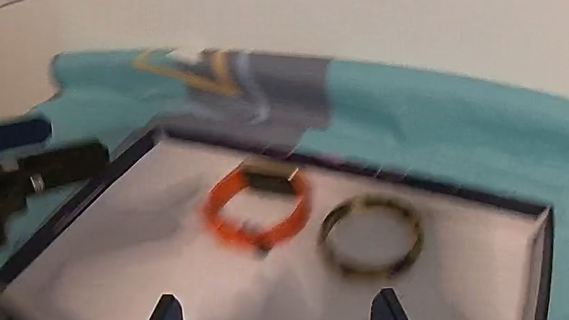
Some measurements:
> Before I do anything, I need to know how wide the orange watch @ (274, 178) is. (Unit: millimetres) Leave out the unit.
67
